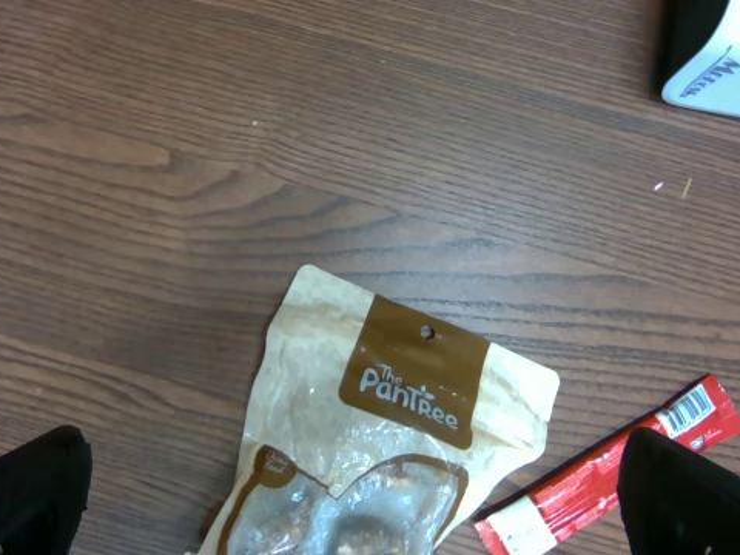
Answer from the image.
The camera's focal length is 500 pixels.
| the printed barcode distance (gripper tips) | 10.2 inches |
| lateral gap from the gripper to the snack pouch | 1.0 inches to the right |
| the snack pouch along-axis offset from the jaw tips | 4.7 inches |
